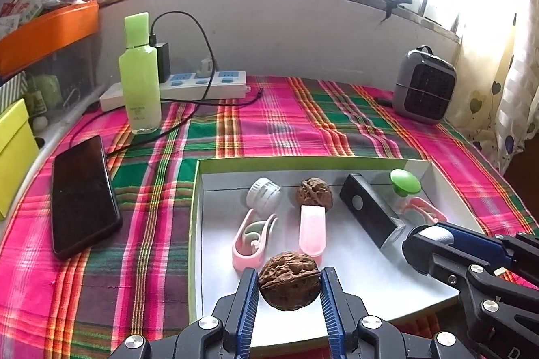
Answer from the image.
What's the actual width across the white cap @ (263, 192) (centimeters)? ~2.4 cm
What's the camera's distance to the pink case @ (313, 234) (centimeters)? ~17.0 cm
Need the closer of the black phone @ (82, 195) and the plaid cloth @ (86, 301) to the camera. The plaid cloth
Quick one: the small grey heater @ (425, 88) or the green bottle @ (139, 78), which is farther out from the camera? The small grey heater
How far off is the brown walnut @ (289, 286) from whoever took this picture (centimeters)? ~10.8 cm
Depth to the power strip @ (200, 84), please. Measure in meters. ~0.334 m
